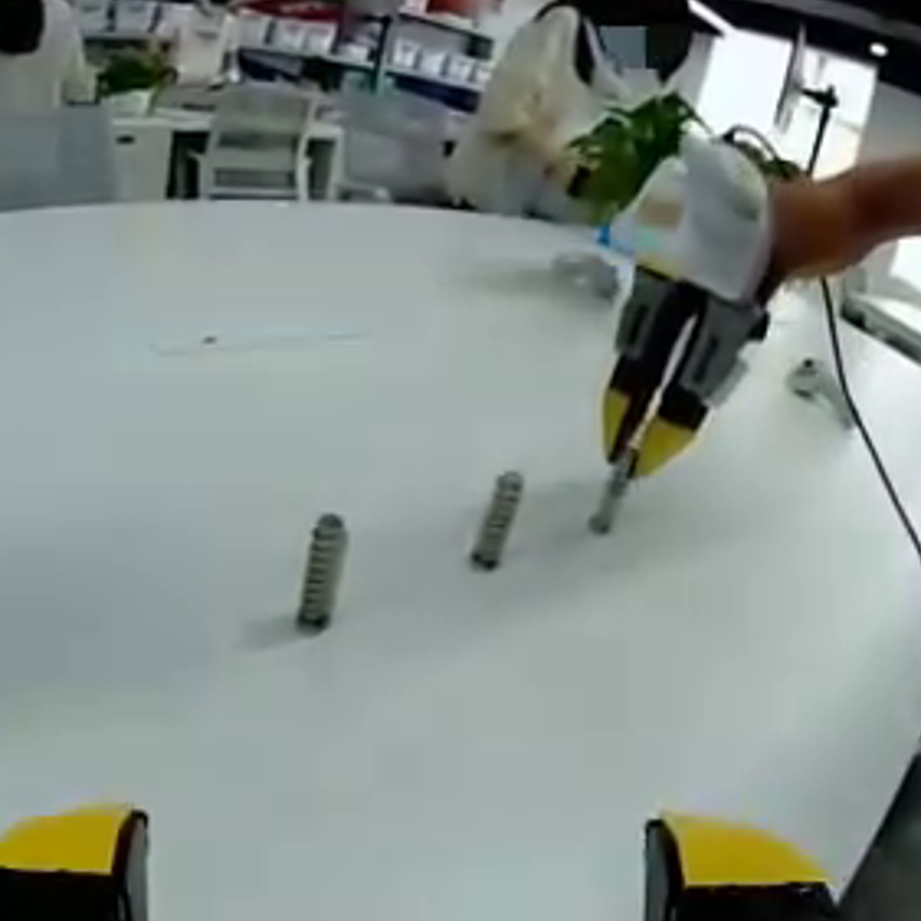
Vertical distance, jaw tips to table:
0.117 m
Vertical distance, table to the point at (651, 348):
0.121 m
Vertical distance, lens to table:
0.226 m
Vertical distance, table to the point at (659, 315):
0.142 m
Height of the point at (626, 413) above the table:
0.079 m
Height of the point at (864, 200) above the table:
0.254 m
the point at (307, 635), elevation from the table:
0.000 m
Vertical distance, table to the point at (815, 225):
0.227 m
